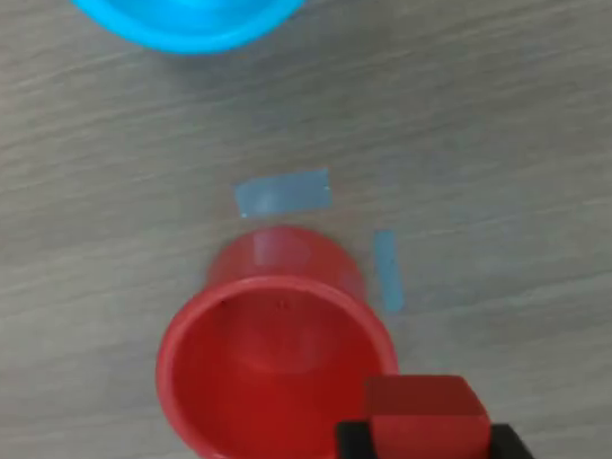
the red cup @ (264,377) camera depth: 34 cm.
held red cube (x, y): (425,420)
